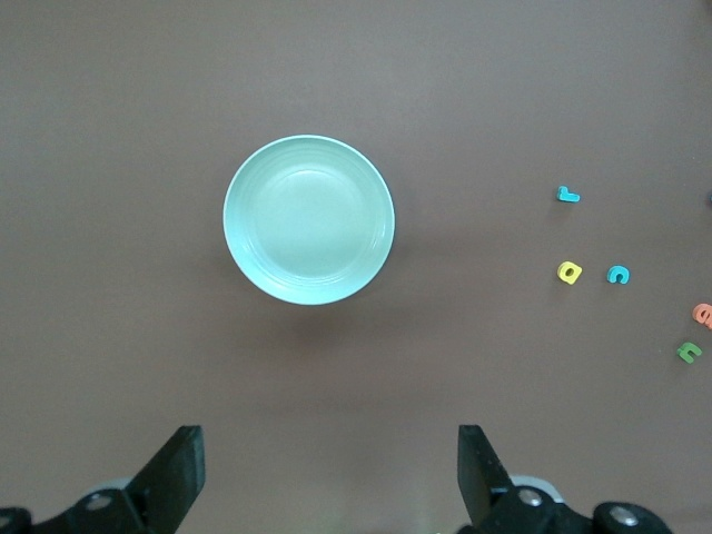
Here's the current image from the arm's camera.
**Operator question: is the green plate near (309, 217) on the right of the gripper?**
No

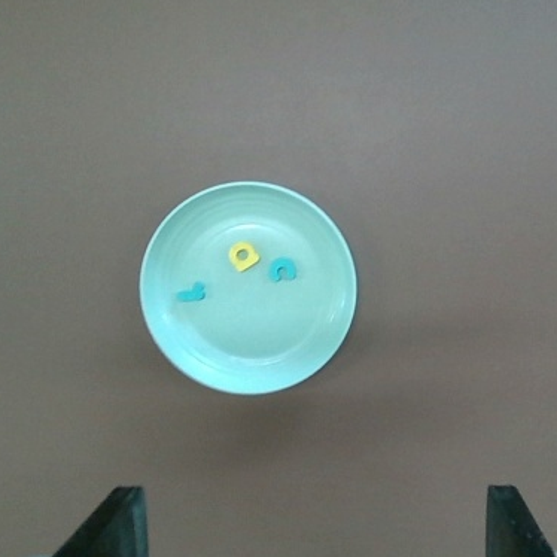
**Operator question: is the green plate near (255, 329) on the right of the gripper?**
No

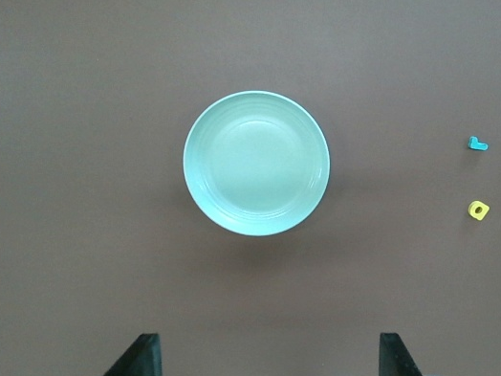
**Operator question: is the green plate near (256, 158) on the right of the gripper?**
No

